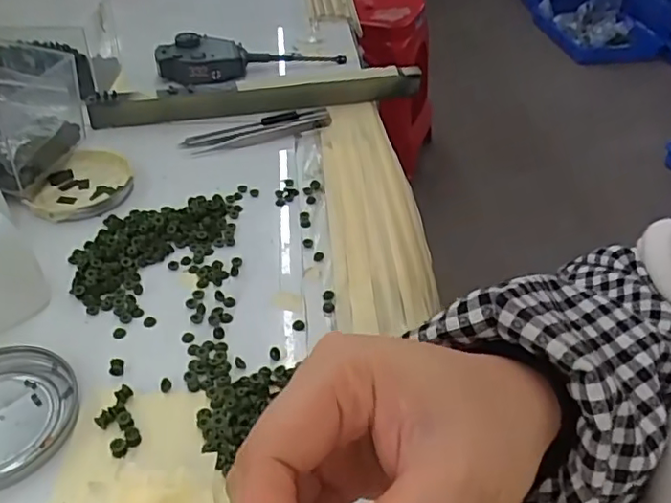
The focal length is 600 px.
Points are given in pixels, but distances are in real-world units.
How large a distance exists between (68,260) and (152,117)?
0.182 metres

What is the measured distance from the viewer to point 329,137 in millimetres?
502

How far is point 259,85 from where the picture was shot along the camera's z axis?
0.518m

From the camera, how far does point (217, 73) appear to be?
57.2 centimetres

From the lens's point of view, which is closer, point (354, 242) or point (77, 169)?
point (354, 242)

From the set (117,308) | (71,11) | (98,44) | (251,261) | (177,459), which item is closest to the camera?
(177,459)

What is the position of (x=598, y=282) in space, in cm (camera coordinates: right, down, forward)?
(14.3, 1.7, 33.2)

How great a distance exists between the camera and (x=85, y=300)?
0.351 metres

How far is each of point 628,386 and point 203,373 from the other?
0.199 m

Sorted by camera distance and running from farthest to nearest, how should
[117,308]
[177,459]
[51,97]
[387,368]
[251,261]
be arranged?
[51,97], [251,261], [117,308], [177,459], [387,368]

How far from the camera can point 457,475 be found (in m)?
0.168

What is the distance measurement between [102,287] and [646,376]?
0.951 ft

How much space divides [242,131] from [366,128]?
10.7 cm

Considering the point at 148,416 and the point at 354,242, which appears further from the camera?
the point at 354,242

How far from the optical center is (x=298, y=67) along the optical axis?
616 mm

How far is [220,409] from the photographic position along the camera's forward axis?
29.6 centimetres

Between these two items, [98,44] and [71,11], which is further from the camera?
[71,11]

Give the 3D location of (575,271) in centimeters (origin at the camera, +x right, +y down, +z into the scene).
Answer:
(14.0, 1.1, 35.4)

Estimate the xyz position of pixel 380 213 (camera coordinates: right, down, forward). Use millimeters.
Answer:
(31, -26, 415)

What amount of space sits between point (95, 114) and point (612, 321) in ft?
1.413

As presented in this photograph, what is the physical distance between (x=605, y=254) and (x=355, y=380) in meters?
0.232

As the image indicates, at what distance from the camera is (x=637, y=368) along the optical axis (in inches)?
9.52

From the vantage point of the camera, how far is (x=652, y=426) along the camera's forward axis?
0.229 m
